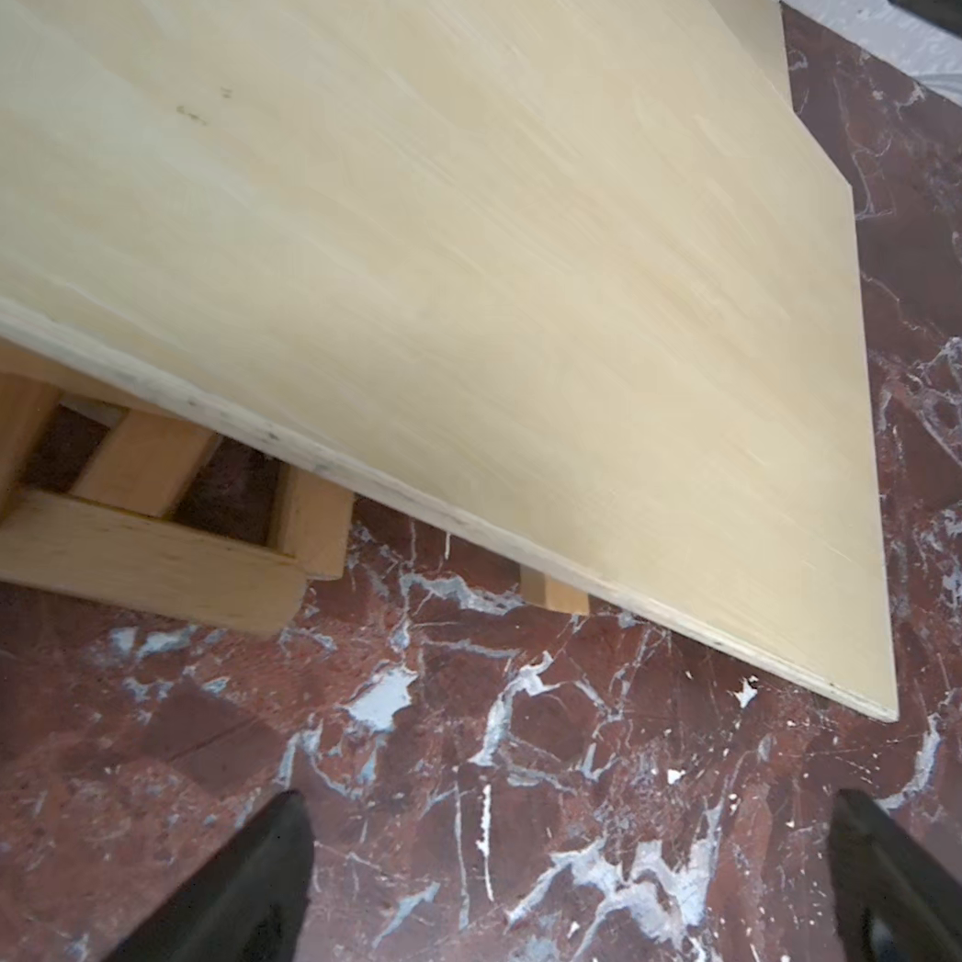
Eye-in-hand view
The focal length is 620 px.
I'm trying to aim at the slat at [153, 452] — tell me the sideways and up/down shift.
0.102 m to the left and 0.023 m up
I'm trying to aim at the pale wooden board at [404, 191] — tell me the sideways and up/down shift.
0.043 m to the left and 0.076 m up
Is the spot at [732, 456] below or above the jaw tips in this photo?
above
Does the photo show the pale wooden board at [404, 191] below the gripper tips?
no
